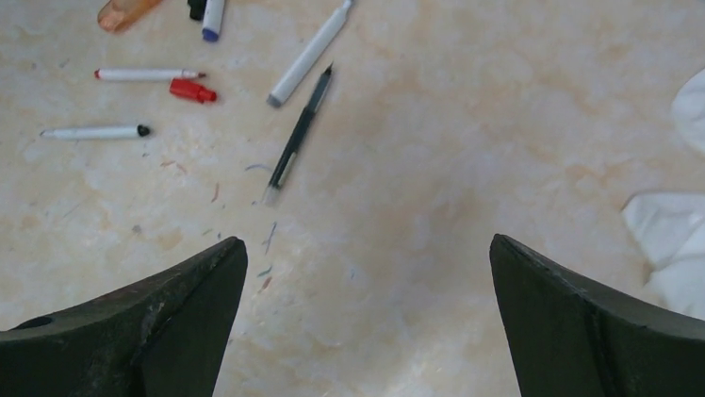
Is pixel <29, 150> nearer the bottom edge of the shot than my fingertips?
No.
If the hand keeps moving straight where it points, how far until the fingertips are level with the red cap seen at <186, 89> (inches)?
Roughly 7.1 inches ahead of the tips.
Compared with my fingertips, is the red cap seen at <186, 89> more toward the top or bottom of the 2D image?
The red cap seen at <186, 89> is nearer the top of the 2D image than the fingertips.
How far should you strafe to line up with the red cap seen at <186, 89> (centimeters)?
14.4 centimeters to the left, roughly.
